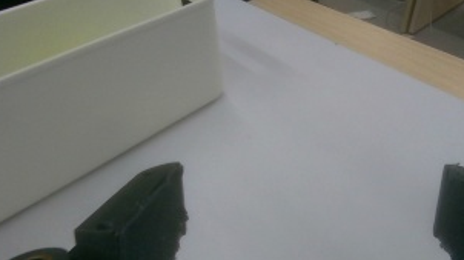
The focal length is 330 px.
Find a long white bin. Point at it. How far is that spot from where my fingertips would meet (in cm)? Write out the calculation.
Where the fingertips would meet: at (305, 184), depth ≈ 11.2 cm
Long white bin: at (88, 65), depth ≈ 21.2 cm
Ahead = object depth - fingertip depth = 21.2 - 11.2 = 10.0 cm
Right of the fingertips ≈ -13.1 cm
Down from the fingertips ≈ -6.8 cm
Distance = √(ahead² + right² + down²) = √(10.0² + (-13.1)² + (-6.8)²) = 17.8 cm
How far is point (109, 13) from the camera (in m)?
0.287
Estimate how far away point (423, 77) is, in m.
0.358
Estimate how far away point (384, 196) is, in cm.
23.6
